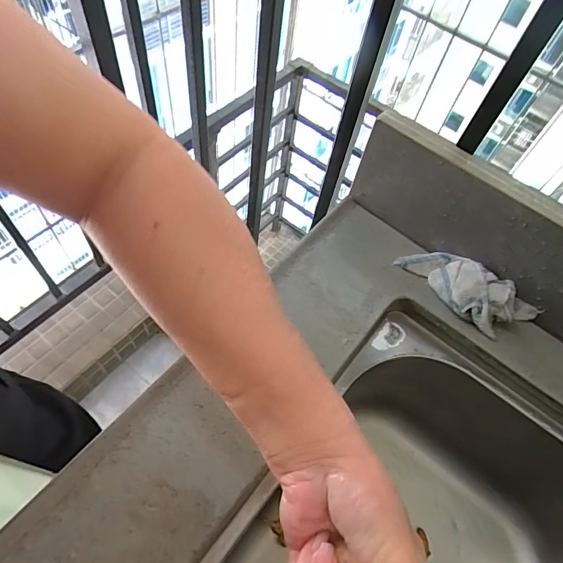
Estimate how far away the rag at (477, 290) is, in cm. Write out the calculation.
Edges: (394, 262), (542, 311)
True size ≈ 16.0 cm
Size in pixels = sqrt((542 - 394)^2 + (311 - 262)^2) = 156 px
Focal length ≈ 410 px
Depth = focal length * true size / size in pixels = 410 * 16.0 / 156 = 42.1 cm
